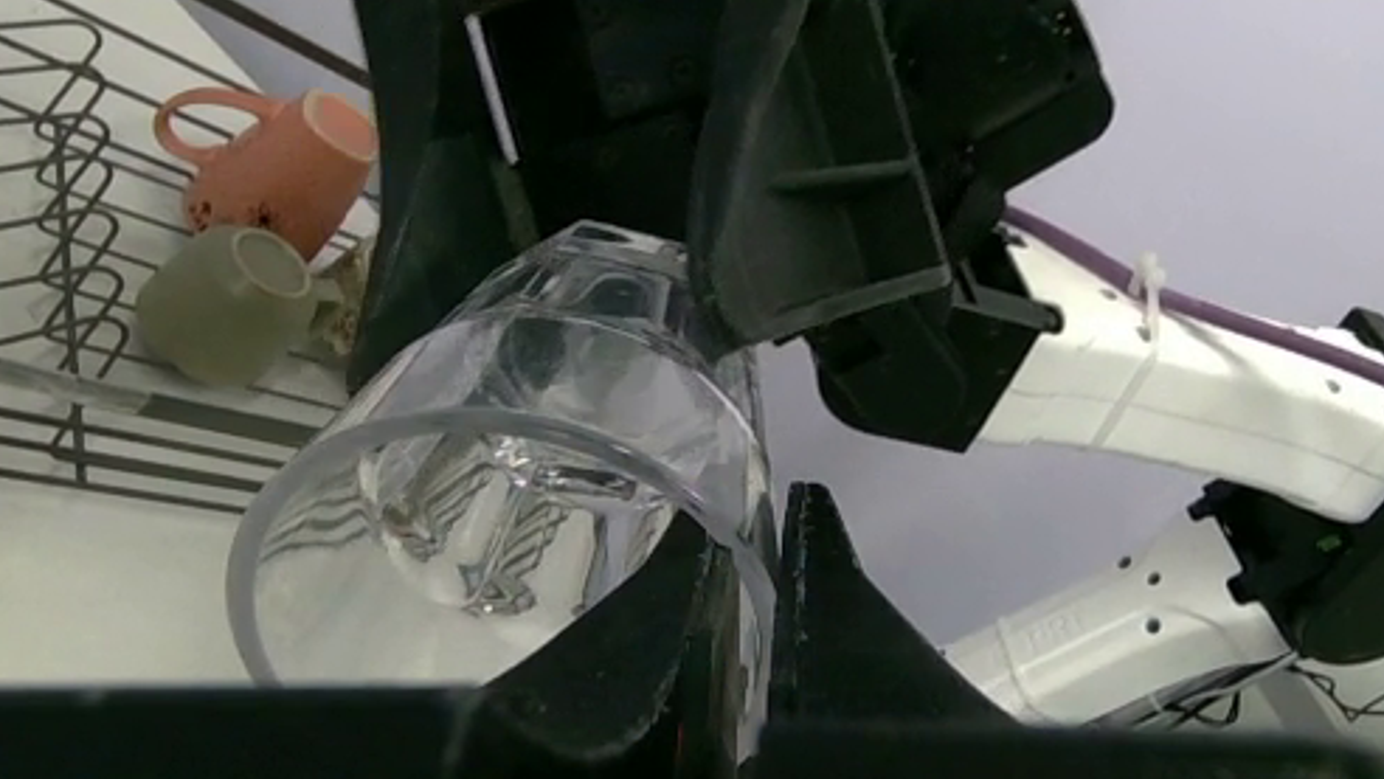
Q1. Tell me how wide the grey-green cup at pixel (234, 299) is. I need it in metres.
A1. 0.074 metres

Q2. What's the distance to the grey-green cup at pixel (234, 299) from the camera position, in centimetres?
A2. 48.5 centimetres

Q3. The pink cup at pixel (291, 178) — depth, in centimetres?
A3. 53.3 centimetres

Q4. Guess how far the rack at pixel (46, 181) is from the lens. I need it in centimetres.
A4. 51.9 centimetres

